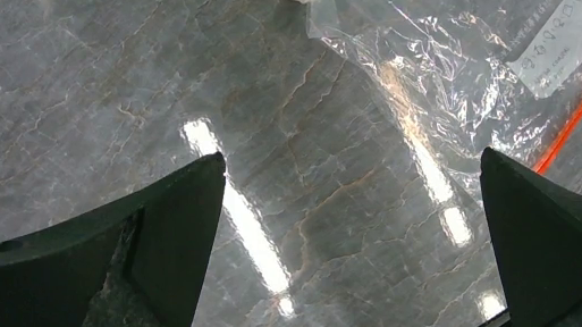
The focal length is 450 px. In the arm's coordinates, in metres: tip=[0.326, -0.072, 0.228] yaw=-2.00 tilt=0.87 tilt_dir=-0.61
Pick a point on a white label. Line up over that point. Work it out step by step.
White label: at (562, 44)
Where the gripper would land: (297, 123)
Error right in the picture ~ 0.248 m
Error up in the picture ~ 0.069 m
Picture right, in the arm's axes = (cos(yaw), sin(yaw)) = (cos(-2.00), sin(-2.00)) = (-0.416, -0.909)
Picture up, in the arm's axes = (-sin(yaw), cos(yaw)) = (0.909, -0.416)
Move = error right * picture right + error up * picture up = 0.248 * (-0.416, -0.909) + 0.069 * (0.909, -0.416) = (-0.040, -0.254) m
New position = tip + move = (0.326, -0.072) + (-0.040, -0.254) = (0.286, -0.326) m
Length of the move = sqrt((-0.040)**2 + (-0.254)**2) = 0.257 m
Already lined up (within 0.02 m)? 0.257 >= 0.02, so no
